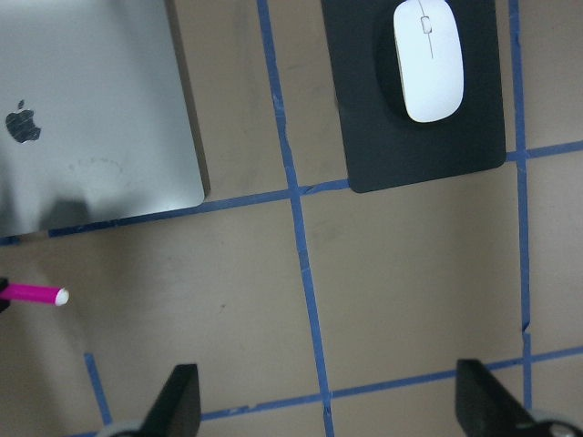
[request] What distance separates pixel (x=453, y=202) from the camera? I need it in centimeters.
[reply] 44.5 centimeters, roughly.
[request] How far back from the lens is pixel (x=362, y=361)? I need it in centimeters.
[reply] About 47.9 centimeters from the camera.
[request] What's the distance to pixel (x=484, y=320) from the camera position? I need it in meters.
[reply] Its depth is about 0.478 meters.
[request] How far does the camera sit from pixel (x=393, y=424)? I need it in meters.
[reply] Pixel (x=393, y=424) sits about 0.500 meters away.
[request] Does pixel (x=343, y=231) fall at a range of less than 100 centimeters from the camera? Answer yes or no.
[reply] Yes
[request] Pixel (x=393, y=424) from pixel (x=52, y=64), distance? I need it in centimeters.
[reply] My estimate is 53.0 centimeters.
